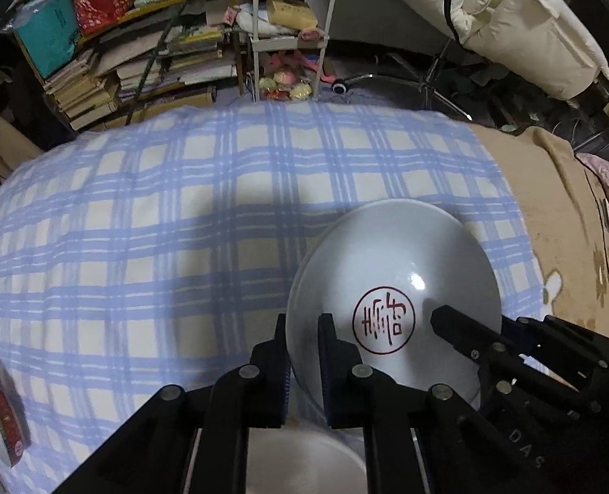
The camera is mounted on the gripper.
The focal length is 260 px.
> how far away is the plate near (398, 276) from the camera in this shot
14.6 cm
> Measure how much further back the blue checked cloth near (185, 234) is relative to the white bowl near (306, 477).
9.1 cm
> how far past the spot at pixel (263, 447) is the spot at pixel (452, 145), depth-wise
15.4 cm
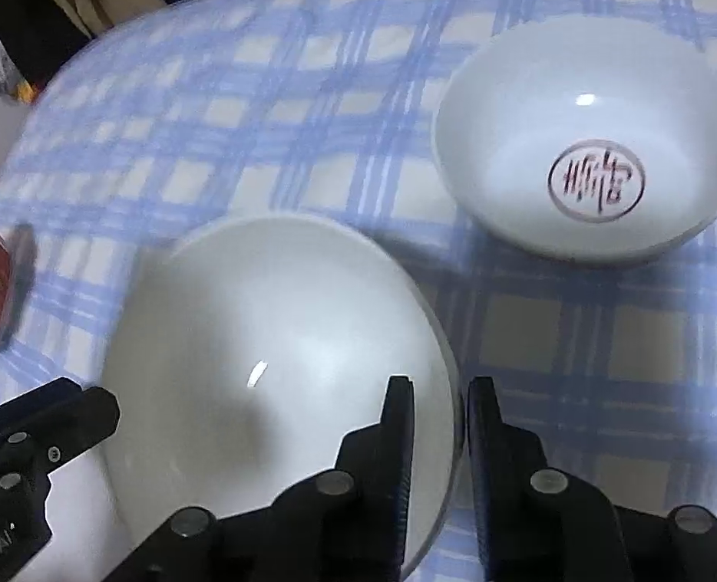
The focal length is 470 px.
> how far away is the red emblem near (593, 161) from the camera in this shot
17.7 cm
